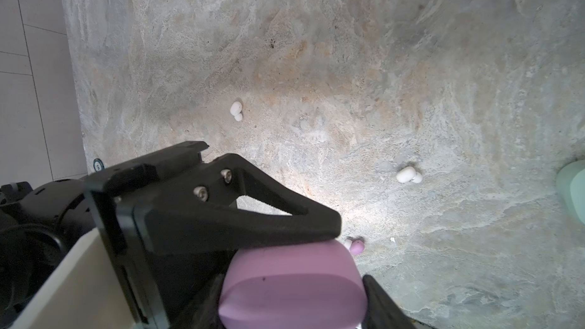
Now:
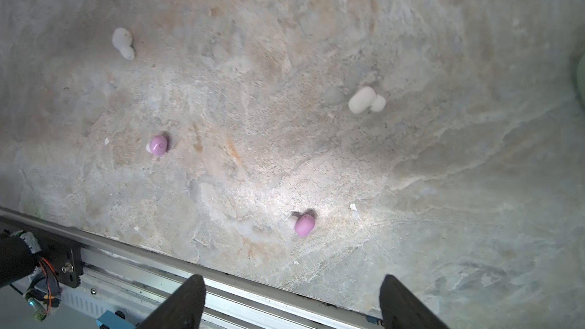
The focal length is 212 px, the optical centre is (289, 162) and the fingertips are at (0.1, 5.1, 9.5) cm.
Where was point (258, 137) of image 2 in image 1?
[327, 184]
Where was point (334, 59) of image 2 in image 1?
[388, 143]
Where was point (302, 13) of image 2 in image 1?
[368, 111]
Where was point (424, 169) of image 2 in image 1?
[446, 223]
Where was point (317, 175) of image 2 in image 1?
[368, 215]
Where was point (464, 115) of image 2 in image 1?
[477, 193]
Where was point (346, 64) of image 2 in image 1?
[396, 148]
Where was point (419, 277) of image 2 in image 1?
[436, 292]
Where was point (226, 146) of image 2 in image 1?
[303, 187]
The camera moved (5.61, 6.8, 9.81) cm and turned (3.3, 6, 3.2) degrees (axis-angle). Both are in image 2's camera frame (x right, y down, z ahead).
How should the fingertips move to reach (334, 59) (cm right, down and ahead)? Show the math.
Same point in image 1: (388, 143)
Lens distortion: small
Corrected for the turn = (388, 143) rotated by (-3.3, -6, -3.2) degrees = (361, 151)
Shift in y = 151 - 59 = 92 px
Pixels from centre = 151 - 162 = -11 px
Depth = (focal length · move down - pixels from centre · move ahead) / shift = (212 · 6.8 - (-11) · 9.81) / 92 = (1441.6 - (-107.91)) / 92 = 1549.51 / 92 = 16.8 cm
Right of the camera ≈ 3.5 cm
Down from the camera ≈ -7.7 cm
Offset = (right, down, depth) - fingertips = (3.5, -7.7, 16.8) - (0.1, 5.1, 9.5) = (3.4, -12.8, 7.3) cm
Between the fingers? no
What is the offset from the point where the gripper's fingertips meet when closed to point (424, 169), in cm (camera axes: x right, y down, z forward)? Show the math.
Same point in image 1: (446, 223)
Lens distortion: small, but non-square pixels can throw off triangulation
Estimated depth ≈ 17.3 cm
Right of the camera = (x - centre x) · depth / focal length = (424 - 289) · 17.3 / 212 = 11.0 cm
Down from the camera = (y - centre y) · depth / focal length = (169 - 162) · 17.3 / 212 = 0.6 cm
Offset = (right, down, depth) - fingertips = (11.0, 0.6, 17.3) - (0.1, 5.1, 9.5) = (10.9, -4.5, 7.8) cm
Between the fingers? no
